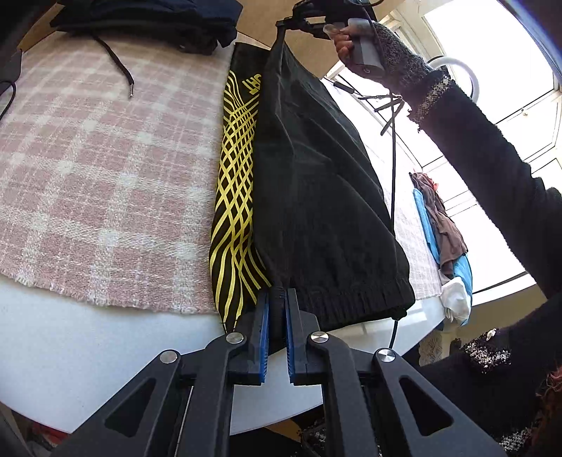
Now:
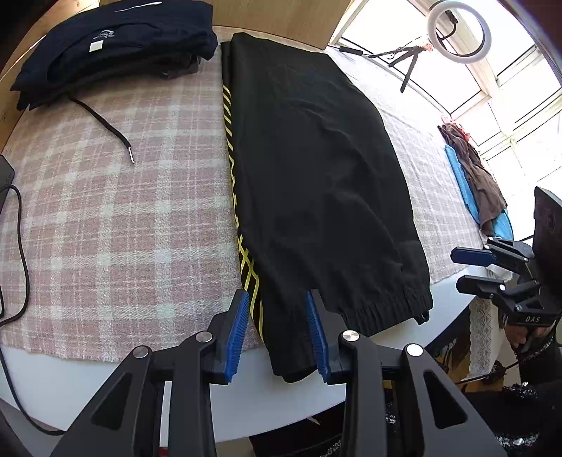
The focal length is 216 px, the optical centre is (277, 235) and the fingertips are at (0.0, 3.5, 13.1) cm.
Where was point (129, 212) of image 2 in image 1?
[109, 132]
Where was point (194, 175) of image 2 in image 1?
[183, 124]
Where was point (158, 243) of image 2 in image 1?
[127, 167]
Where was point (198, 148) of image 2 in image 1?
[194, 106]
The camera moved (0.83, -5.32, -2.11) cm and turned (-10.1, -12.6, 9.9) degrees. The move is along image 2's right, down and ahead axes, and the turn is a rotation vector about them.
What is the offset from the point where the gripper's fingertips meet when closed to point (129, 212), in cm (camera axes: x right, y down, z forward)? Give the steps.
In image 1: (109, 132)
Lens distortion: too large to triangulate
Estimated depth ~ 13.5 cm
Right of the camera ~ -11.3 cm
Down from the camera ~ -1.7 cm
Offset = (right, down, depth) - fingertips = (-11.3, -1.7, 13.5) - (0.0, 3.5, 13.1) = (-11.3, -5.2, 0.4) cm
Between the fingers? no
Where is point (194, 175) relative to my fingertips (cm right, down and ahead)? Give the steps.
In image 1: (183, 124)
Lens distortion: too large to triangulate
Estimated depth ~ 16.4 cm
Right of the camera ~ -6.9 cm
Down from the camera ~ -4.9 cm
Offset = (right, down, depth) - fingertips = (-6.9, -4.9, 16.4) - (0.0, 3.5, 13.1) = (-6.9, -8.4, 3.3) cm
Between the fingers? no
